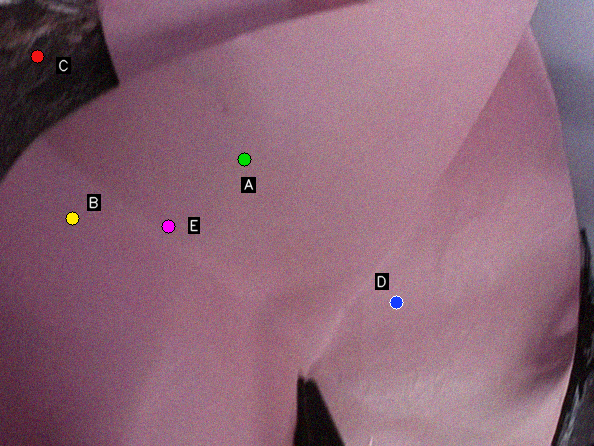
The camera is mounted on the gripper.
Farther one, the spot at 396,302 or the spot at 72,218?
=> the spot at 396,302
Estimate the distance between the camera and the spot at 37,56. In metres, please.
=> about 0.077m
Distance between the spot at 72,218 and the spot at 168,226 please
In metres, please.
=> about 0.033m
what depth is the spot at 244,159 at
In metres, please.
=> about 0.108m
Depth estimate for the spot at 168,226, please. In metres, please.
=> about 0.102m
